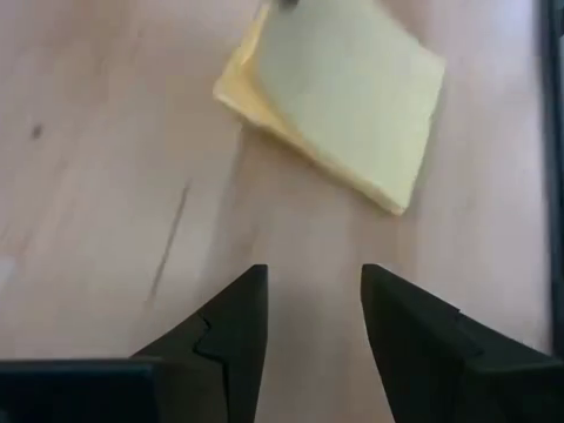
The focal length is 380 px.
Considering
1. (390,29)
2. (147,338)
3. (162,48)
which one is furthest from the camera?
(390,29)

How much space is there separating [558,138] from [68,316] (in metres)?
0.237

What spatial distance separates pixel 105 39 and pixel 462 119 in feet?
0.508

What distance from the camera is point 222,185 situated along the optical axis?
4.91 inches

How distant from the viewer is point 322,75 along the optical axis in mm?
141

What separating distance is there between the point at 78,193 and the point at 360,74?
11.0 cm

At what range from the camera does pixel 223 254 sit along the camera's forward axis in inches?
4.68

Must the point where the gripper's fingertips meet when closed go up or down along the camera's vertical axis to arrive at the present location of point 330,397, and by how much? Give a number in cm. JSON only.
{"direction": "down", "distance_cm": 4.0}

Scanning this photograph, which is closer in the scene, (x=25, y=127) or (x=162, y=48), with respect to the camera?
(x=25, y=127)

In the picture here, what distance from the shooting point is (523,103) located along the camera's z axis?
203 millimetres

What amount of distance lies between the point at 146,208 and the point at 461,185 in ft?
0.435

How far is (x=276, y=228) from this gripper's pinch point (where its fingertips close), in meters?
0.027

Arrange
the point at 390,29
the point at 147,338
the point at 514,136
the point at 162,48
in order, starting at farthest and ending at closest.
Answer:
the point at 514,136, the point at 390,29, the point at 162,48, the point at 147,338

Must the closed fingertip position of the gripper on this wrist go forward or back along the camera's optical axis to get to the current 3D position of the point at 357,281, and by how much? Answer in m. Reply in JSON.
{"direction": "forward", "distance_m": 0.026}

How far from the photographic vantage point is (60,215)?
104 millimetres

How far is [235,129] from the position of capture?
0.132 metres

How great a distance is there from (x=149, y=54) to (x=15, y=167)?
5.5 cm

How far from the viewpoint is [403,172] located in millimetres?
153

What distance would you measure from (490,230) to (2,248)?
0.179 meters

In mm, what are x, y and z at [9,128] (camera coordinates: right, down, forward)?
(-76, -23, 105)

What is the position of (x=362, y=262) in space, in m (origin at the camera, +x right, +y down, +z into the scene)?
(0.029, 0.019, 0.138)

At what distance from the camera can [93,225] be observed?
0.350 feet

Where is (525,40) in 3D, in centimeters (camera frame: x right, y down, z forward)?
(14.2, -10.0, 22.1)

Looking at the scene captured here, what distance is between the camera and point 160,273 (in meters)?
0.110

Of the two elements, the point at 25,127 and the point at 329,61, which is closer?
the point at 25,127

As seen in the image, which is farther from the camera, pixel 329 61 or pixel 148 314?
pixel 329 61

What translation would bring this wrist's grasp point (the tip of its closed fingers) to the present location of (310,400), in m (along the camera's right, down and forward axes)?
(-0.001, 0.039, 0.009)
